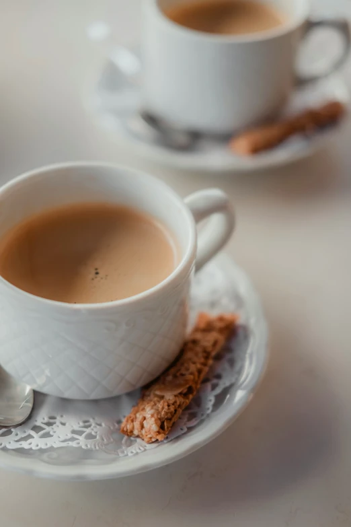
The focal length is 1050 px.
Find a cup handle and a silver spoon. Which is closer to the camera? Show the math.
Cup handle: pixel (214, 223), depth ≈ 48.9 cm
Silver spoon: pixel (160, 132), depth ≈ 59.8 cm
Depths: 48.9 < 59.8
Answer: cup handle
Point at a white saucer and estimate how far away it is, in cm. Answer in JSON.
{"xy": [207, 151], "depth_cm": 59.1}
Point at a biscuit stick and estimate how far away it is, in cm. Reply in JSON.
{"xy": [178, 380], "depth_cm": 45.5}
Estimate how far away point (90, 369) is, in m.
0.438
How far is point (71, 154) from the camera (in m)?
0.605
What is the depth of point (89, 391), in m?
0.445
